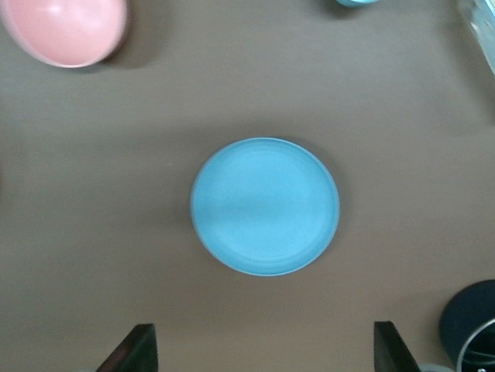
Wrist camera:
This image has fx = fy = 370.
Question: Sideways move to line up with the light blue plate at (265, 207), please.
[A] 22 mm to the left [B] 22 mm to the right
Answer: A

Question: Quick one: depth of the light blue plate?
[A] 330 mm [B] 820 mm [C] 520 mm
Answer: C

